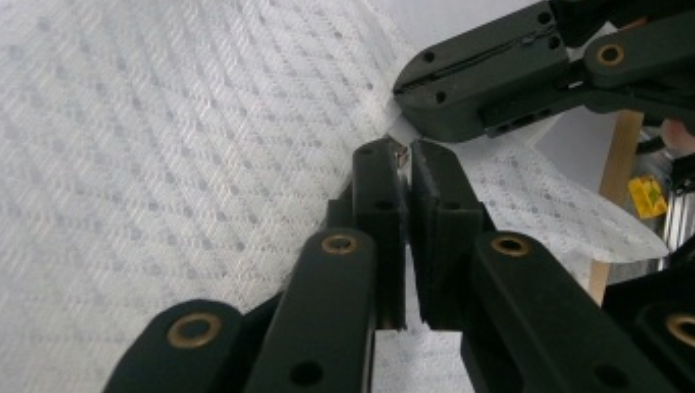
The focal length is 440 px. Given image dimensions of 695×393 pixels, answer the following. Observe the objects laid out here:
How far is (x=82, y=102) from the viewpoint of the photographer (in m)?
0.09

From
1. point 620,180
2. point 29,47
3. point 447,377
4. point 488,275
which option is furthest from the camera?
point 620,180

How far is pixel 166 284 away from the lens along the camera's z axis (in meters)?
0.10

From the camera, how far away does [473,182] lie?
4.73 inches

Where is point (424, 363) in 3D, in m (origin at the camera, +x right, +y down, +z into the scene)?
(0.020, 0.042, 0.111)

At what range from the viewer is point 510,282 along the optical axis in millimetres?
63

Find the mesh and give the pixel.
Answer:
(143, 149)

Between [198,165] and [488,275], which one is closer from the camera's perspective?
[488,275]

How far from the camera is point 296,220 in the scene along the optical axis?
105 mm

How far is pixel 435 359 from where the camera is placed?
11.1 centimetres

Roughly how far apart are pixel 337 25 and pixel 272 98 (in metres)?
0.03

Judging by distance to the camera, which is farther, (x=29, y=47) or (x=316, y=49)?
(x=316, y=49)

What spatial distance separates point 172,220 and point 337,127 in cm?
4.6

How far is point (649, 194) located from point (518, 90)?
4.711 feet

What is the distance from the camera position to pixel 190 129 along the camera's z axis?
10.2 centimetres

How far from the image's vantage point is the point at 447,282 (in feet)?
0.26

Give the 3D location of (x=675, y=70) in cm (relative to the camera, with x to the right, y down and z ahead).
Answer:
(6.9, -2.7, 8.9)

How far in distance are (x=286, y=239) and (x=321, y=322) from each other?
0.05 meters
